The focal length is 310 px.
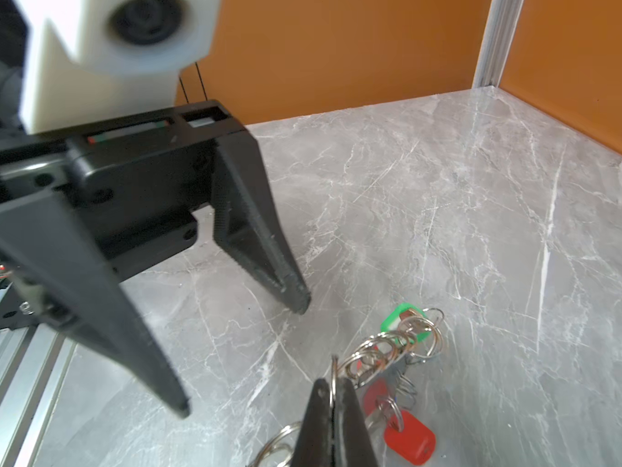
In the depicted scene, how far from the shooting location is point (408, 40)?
0.604 meters

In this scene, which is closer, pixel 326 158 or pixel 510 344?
pixel 510 344

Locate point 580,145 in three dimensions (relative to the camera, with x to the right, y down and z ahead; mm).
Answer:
(420, -128, 445)

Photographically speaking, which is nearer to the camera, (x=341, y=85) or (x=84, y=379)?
(x=84, y=379)

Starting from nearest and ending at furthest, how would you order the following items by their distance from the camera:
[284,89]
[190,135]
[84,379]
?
[190,135] → [84,379] → [284,89]

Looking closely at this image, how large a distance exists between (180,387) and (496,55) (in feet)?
2.662

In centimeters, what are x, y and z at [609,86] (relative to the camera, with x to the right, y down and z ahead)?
(47.7, -21.9, 44.8)

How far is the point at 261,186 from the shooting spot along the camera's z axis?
0.471ft

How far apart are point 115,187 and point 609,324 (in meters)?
0.370

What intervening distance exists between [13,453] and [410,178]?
0.452 metres

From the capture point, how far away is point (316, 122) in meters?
0.570

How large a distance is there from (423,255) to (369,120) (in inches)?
12.54

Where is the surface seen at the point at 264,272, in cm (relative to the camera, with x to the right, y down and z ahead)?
(-2.2, 1.7, 15.6)

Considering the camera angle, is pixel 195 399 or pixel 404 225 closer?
pixel 195 399

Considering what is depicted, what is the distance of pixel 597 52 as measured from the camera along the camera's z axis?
17.82 inches

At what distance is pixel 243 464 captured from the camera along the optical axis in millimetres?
218

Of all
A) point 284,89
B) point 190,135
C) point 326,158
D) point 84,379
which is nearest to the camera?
point 190,135

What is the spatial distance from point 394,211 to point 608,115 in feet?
1.369

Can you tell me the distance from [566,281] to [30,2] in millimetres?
393

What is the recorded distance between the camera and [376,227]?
36.2cm

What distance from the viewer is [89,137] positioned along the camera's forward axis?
4.88 inches

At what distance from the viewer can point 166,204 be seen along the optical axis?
151mm

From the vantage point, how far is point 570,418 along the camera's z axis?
0.212m
